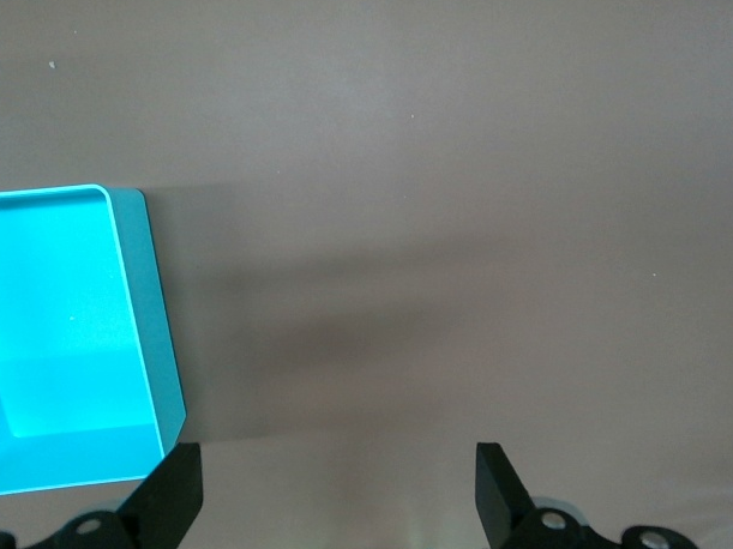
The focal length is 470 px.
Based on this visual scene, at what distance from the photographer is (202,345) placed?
588 millimetres

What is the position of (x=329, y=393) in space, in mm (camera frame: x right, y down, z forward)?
(-49, 158, 614)

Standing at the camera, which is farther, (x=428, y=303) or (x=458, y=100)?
(x=428, y=303)

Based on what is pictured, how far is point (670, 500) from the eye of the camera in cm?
69.0

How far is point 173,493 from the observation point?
13.0 centimetres

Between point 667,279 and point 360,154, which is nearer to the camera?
point 360,154

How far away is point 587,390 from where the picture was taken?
63.5cm

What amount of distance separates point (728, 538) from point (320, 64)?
2.985 feet

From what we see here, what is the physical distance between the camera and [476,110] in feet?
1.76

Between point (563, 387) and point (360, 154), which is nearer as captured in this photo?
point (360, 154)

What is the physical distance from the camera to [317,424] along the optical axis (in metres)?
0.62

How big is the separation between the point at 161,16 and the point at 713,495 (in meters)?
0.98

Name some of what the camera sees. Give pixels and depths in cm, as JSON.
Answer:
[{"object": "tray", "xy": [150, 306], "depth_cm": 52.3}]

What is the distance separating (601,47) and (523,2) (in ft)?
0.34

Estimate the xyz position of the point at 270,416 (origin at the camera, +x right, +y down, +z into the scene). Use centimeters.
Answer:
(-12.7, 18.9, 61.7)

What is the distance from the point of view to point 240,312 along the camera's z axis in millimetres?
579

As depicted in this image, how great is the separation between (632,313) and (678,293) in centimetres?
6.5

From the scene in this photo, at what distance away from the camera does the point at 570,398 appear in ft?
2.09
